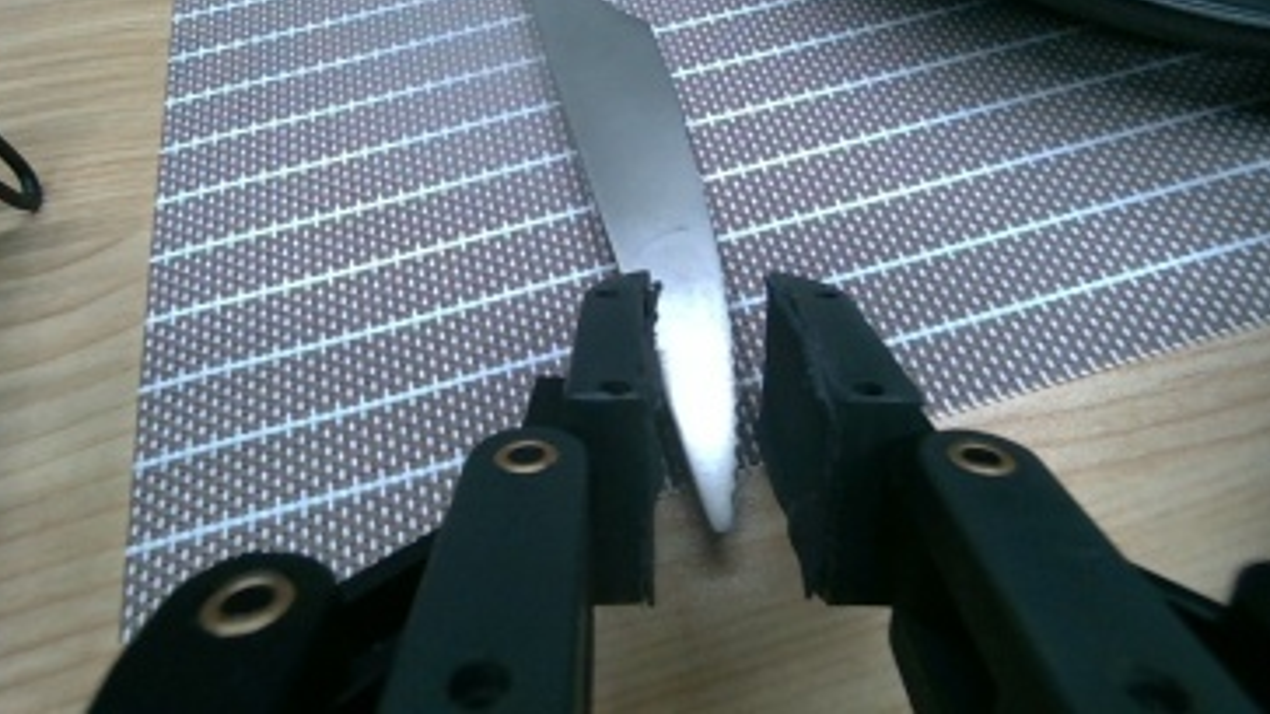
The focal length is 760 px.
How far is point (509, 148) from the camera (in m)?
0.139
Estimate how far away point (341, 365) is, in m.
0.121
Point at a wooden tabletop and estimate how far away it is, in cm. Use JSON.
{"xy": [19, 400], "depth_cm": 12.3}
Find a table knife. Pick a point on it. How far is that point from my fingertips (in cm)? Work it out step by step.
Where the fingertips would meet: pixel (703, 347), depth ≈ 11.4 cm
Table knife: pixel (638, 173), depth ≈ 11.8 cm
Forward = object depth − fingertip depth = 11.8 − 11.4 = 0.4 cm
Right of the fingertips ≈ -1.0 cm
Down from the fingertips ≈ -2.7 cm
Distance = √(forward² + right² + down²) = √(0.4² + (-1.0)² + (-2.7)²) = 2.9 cm
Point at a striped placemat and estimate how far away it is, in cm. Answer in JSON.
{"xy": [348, 243], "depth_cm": 13.2}
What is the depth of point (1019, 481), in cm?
6.2
